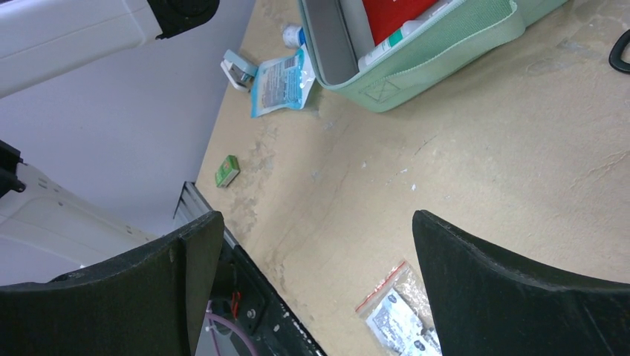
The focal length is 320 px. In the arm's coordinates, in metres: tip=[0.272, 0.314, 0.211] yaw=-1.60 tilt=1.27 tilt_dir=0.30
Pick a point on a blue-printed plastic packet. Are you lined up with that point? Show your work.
Blue-printed plastic packet: pixel (285, 77)
Spot straight below the gripper: (479, 235)
Gap right in the image ≈ -0.243 m
Gap up in the image ≈ 0.247 m
Image right, in the arm's axes = (cos(yaw), sin(yaw)) = (cos(-1.60), sin(-1.60)) = (-0.029, -1.000)
Image up, in the arm's axes = (-sin(yaw), cos(yaw)) = (1.000, -0.029)
Move = gap right × image right + gap up × image up = -0.243 × (-0.029, -1.000) + 0.247 × (1.000, -0.029) = (0.254, 0.236) m
New position = tip + move = (0.272, 0.314) + (0.254, 0.236) = (0.526, 0.550) m
Distance to move = √(0.254² + 0.236²) = 0.347 m
Lined up (within 0.02 m)? 0.347 ≥ 0.02, so no
